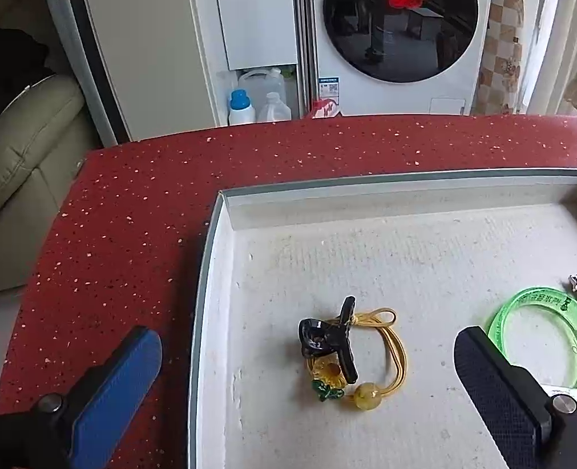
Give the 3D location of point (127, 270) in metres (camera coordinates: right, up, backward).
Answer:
(-0.114, -0.026, -0.230)

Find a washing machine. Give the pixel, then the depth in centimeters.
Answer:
(395, 2), 84.6 centimeters

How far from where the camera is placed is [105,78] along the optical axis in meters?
0.752

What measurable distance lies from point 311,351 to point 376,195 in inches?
4.32

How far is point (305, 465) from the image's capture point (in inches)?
5.45

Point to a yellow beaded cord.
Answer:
(395, 350)

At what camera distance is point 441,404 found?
0.148 metres

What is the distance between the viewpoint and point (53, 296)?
0.220 meters

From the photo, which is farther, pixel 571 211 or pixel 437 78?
pixel 437 78

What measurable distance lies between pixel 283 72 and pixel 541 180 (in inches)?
40.96

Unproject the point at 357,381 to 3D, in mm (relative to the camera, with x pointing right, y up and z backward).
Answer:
(34, -73, -163)

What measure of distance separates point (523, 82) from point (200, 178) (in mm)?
1363

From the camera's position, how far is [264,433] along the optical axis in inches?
5.94

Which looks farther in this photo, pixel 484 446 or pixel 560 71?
pixel 560 71

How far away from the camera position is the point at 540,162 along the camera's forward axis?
0.874 ft

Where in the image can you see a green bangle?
(552,339)

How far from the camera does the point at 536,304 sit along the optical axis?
0.173m

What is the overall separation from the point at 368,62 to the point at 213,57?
1.621ft

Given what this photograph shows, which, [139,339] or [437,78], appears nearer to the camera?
[139,339]

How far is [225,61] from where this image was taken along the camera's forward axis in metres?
0.995

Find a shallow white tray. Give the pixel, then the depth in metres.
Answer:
(218, 293), 0.190 metres
